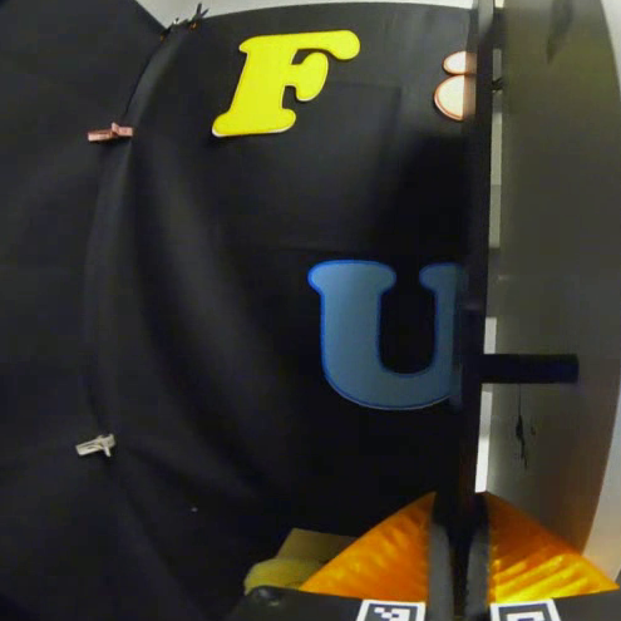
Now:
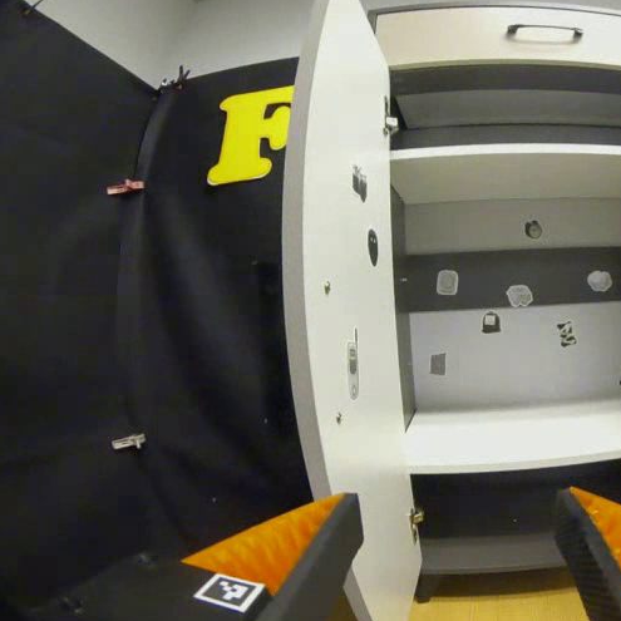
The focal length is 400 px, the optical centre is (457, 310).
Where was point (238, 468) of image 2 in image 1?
[220, 474]
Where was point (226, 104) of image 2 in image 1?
[247, 46]
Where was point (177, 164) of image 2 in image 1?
[177, 110]
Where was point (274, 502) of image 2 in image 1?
[256, 511]
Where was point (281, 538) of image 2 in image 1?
on the gripper
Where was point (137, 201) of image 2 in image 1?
[122, 150]
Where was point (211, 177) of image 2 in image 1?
[217, 127]
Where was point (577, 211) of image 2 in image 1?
out of view
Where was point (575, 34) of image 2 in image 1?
out of view
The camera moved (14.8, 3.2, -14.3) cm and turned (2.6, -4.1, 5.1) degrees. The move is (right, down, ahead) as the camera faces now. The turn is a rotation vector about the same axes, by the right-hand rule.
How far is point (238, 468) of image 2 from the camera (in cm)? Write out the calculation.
Match in image 1: (220, 474)
Lens distortion: too large to triangulate
Estimated depth ~ 83.9 cm
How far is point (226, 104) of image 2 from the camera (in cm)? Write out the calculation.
Match in image 1: (247, 46)
Lens distortion: too large to triangulate
Estimated depth ~ 80.4 cm
